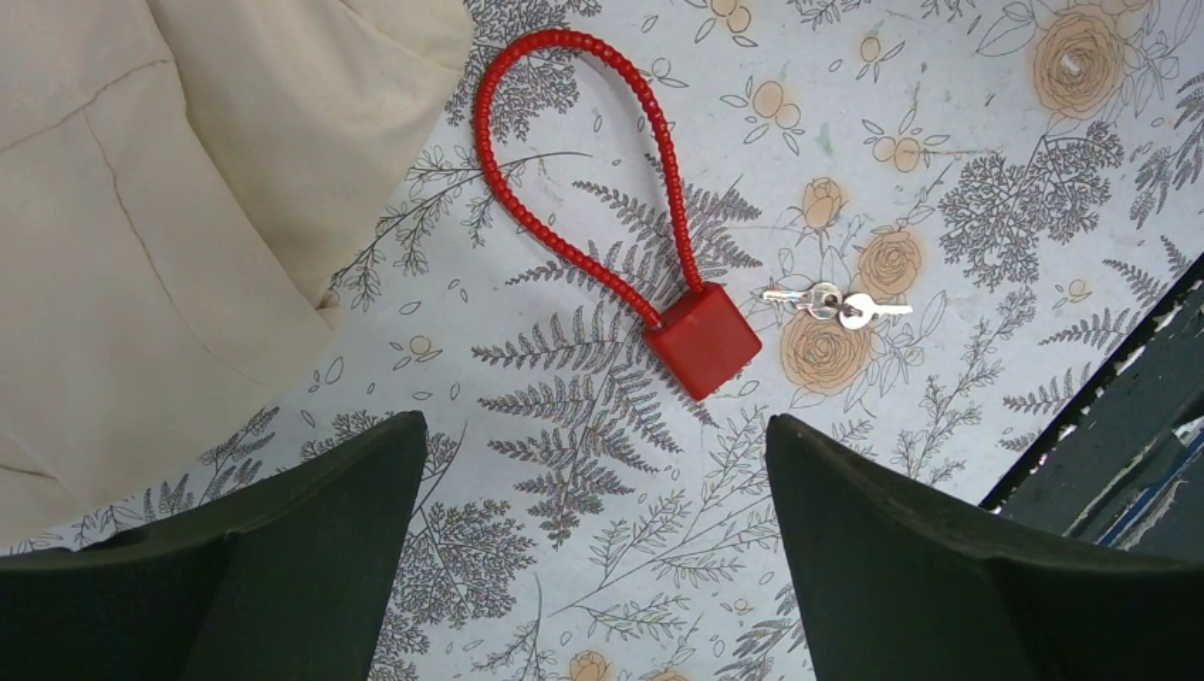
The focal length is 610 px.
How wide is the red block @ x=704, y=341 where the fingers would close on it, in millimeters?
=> 32 millimeters.
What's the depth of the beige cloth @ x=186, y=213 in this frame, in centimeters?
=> 15.3 centimeters.
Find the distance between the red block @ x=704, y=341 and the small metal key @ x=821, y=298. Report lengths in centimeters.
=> 5.7 centimeters.
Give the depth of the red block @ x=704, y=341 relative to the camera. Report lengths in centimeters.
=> 22.0 centimeters.
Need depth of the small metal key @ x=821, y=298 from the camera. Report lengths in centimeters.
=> 24.2 centimeters.
